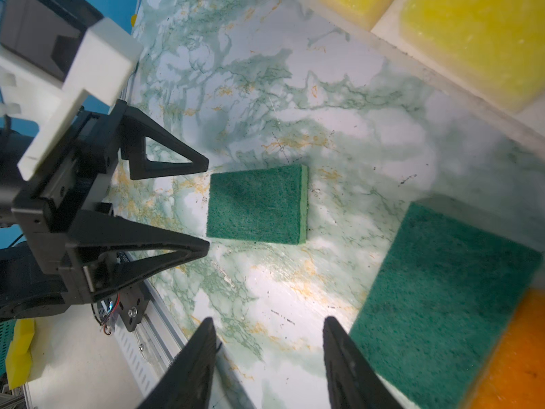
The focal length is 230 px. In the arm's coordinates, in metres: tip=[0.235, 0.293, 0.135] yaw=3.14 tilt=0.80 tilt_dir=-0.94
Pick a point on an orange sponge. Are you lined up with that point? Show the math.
Orange sponge: pixel (530, 375)
Going straight down, the gripper lands at: (340, 278)
Error right in the image ≈ 0.104 m
Error up in the image ≈ -0.037 m
Image right, in the arm's axes = (cos(yaw), sin(yaw)) = (cos(3.14), sin(3.14)) = (-1.000, 0.002)
Image up, in the arm's axes = (-sin(yaw), cos(yaw)) = (-0.002, -1.000)
Move = error right · image right + error up · image up = 0.104 · (-1.000, 0.002) + (-0.037) · (-0.002, -1.000) = (-0.104, 0.037) m
New position = tip + move = (0.235, 0.293) + (-0.104, 0.037) = (0.131, 0.330) m
Distance to move = √((-0.104)² + 0.037²) = 0.110 m
Lined up (within 0.02 m)? 0.110 ≥ 0.02, so no
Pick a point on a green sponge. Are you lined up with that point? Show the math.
Green sponge: pixel (258, 200)
Going straight down, the gripper lands at: (340, 278)
Error right in the image ≈ -0.073 m
Error up in the image ≈ 0.068 m
Image right, in the arm's axes = (cos(yaw), sin(yaw)) = (cos(3.14), sin(3.14)) = (-1.000, 0.002)
Image up, in the arm's axes = (-sin(yaw), cos(yaw)) = (-0.002, -1.000)
Move = error right · image right + error up · image up = -0.073 · (-1.000, 0.002) + 0.068 · (-0.002, -1.000) = (0.073, -0.068) m
New position = tip + move = (0.235, 0.293) + (0.073, -0.068) = (0.308, 0.225) m
Distance to move = √(0.073² + (-0.068)²) = 0.100 m
Lined up (within 0.02 m)? 0.100 ≥ 0.02, so no
